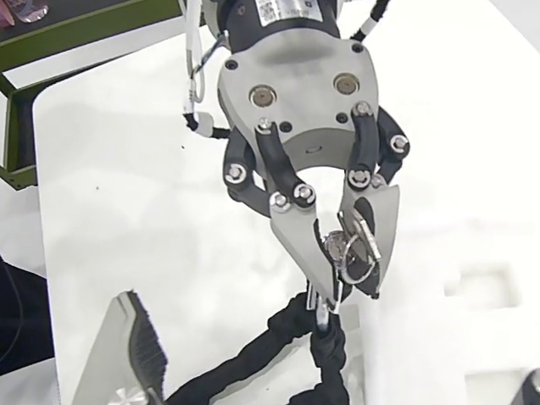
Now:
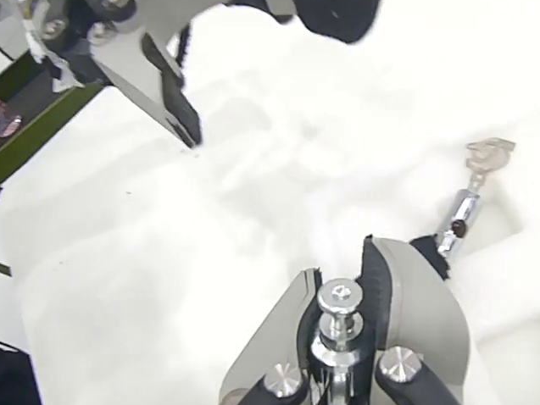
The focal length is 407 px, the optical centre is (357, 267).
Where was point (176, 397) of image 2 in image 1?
[194, 347]
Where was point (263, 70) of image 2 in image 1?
hidden
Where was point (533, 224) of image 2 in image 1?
[528, 303]
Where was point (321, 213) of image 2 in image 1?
hidden
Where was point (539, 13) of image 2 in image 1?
out of view
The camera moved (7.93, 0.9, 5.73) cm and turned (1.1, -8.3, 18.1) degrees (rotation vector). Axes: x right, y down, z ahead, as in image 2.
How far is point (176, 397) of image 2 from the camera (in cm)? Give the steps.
In image 1: (194, 347)
Lens distortion: small
With the camera's turn undone = (194, 347) rotated by (-1.1, 8.3, -18.1) degrees = (290, 388)
Disparity in x = 290 - 176 = 114 px
Pixels from centre = 290 - 357 = -67 px
Depth = (focal length * move right - pixels from centre * move ahead) / disparity = (407 * 7.93 - (-67) * 5.73) / 114 = (3227.51 - (-383.91)) / 114 = 3611.42 / 114 = 31.7 cm
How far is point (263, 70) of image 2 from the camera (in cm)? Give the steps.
In image 1: hidden, so can't triangulate
Estimated depth: about 41.1 cm
